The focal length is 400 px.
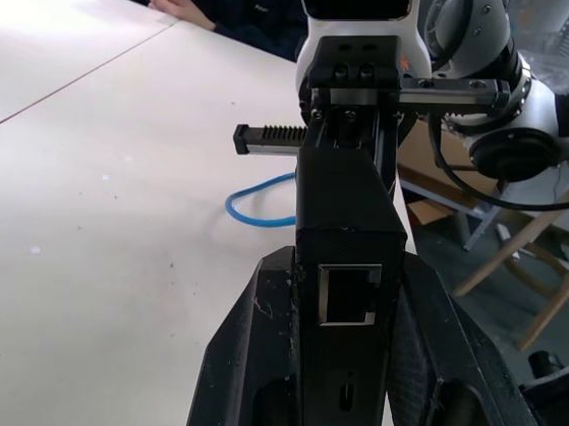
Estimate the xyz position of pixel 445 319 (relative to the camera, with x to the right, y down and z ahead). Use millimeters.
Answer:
(27, 18, 65)

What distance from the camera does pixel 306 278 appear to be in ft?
0.25

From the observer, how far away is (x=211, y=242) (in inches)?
11.75

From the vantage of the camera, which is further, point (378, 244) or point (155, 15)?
point (155, 15)

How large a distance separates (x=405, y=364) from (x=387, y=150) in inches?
3.67

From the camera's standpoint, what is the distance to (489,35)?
9.79 inches

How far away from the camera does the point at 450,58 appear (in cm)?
26.0

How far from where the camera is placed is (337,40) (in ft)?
0.54

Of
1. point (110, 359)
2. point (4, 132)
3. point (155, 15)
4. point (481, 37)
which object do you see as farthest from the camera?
point (155, 15)

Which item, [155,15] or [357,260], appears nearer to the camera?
[357,260]

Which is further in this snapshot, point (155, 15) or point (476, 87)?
point (155, 15)

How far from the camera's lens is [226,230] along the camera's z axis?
0.31m

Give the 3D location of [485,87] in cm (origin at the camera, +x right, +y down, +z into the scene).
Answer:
(7.4, -4.6, 14.6)

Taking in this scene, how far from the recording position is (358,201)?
0.08 meters

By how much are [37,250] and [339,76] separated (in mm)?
210

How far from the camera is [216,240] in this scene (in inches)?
11.90

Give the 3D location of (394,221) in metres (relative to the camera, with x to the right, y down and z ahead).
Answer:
(0.021, 0.002, 0.077)

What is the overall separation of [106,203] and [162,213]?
0.04 metres

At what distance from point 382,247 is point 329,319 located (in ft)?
0.06

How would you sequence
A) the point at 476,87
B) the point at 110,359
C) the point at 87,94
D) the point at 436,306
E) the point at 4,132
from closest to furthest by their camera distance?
the point at 436,306 < the point at 476,87 < the point at 110,359 < the point at 4,132 < the point at 87,94

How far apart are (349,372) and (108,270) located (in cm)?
20.8

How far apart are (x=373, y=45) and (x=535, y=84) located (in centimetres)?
21.4

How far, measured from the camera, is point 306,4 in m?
0.17
